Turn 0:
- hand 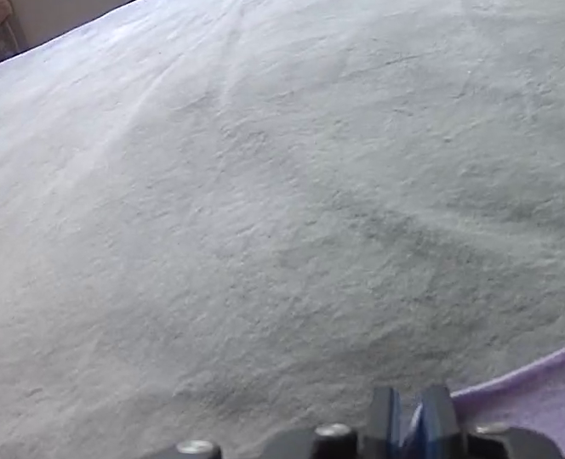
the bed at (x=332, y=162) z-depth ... 30 centimetres
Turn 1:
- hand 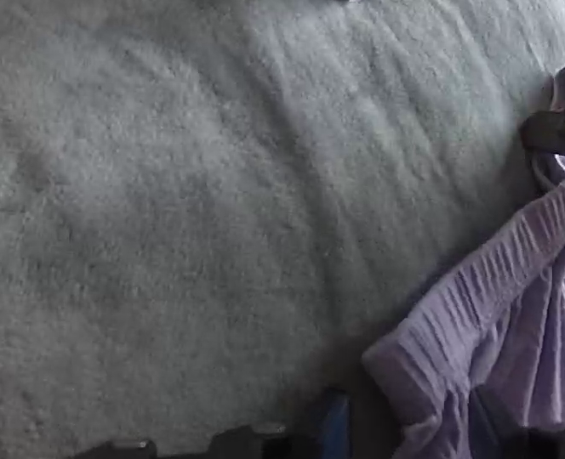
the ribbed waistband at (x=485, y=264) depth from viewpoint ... 20 centimetres
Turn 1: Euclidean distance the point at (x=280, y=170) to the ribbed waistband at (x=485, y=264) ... 8 centimetres
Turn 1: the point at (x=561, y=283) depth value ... 23 centimetres
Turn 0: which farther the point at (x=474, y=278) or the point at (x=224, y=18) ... the point at (x=224, y=18)
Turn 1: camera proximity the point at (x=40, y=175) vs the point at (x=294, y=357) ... the point at (x=40, y=175)
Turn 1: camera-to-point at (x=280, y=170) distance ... 17 centimetres
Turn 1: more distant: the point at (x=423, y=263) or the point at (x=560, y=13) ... the point at (x=560, y=13)
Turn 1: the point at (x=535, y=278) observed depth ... 22 centimetres
